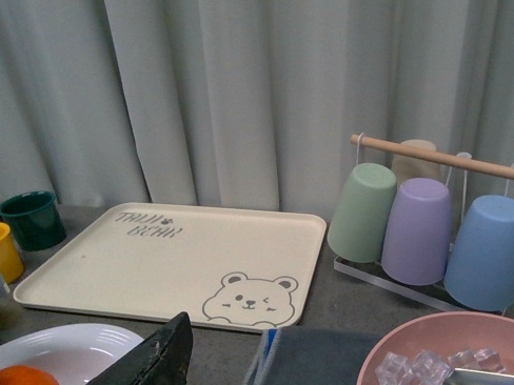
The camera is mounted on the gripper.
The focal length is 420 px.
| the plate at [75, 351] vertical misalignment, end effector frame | down by 262 mm |
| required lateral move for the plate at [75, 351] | left |
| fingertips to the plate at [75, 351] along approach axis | 239 mm |
